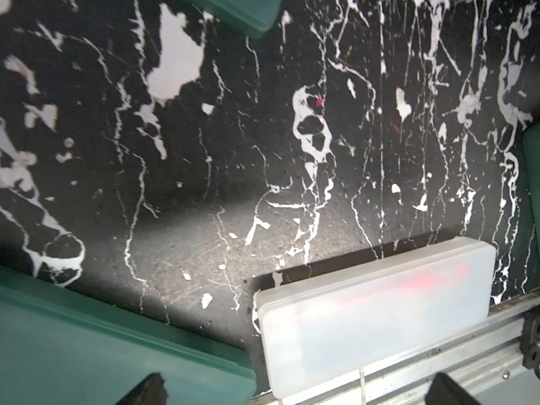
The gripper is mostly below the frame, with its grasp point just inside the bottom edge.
the teal storage box seen at (30, 355) approach depth from fingertips = 3.1 centimetres
the teal storage box seen at (30, 355) left/right from fingers = 13.0 centimetres to the left
